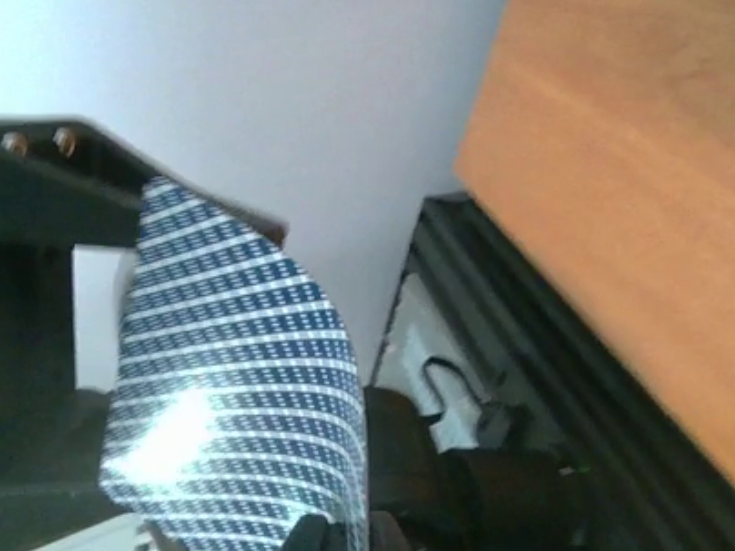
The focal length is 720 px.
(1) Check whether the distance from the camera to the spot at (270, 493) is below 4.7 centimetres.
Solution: No
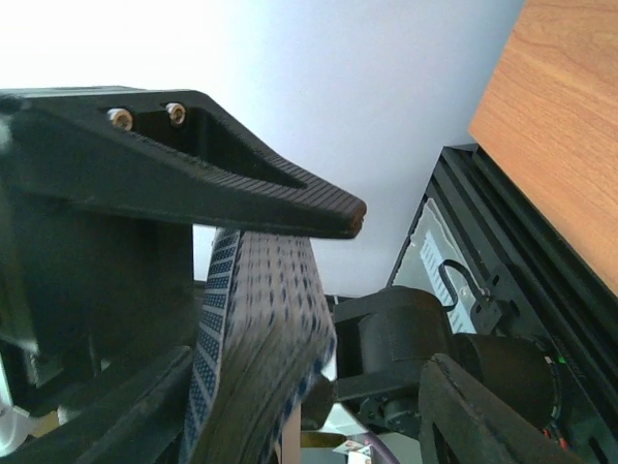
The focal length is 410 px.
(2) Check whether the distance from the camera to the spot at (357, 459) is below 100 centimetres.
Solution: Yes
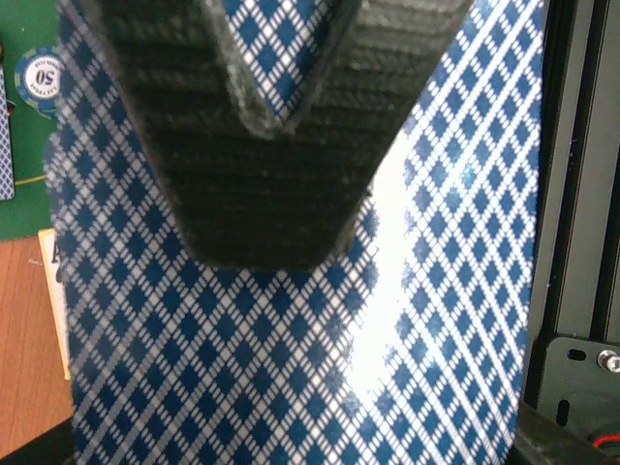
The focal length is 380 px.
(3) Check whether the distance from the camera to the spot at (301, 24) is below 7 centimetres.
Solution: Yes
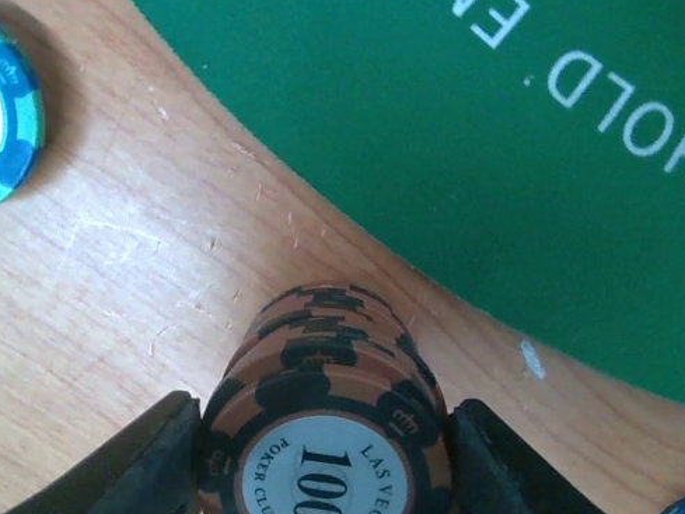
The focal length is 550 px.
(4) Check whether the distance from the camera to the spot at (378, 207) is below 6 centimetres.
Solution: No
